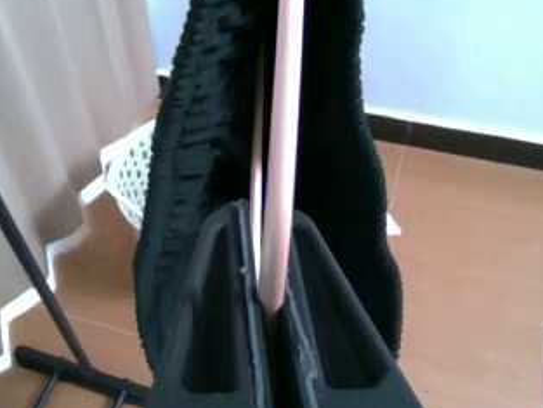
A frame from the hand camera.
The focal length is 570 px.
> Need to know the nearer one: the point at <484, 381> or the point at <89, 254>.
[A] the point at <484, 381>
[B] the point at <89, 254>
A
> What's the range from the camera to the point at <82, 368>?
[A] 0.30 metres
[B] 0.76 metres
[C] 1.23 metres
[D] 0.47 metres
C
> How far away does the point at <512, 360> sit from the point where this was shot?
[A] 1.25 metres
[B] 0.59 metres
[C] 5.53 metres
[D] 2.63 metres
A
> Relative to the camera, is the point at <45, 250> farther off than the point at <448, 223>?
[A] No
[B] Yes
A
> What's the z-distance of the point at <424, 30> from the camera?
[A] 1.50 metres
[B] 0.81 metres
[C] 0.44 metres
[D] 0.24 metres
A
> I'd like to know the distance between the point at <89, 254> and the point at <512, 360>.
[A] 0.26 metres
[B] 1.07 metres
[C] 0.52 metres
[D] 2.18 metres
B
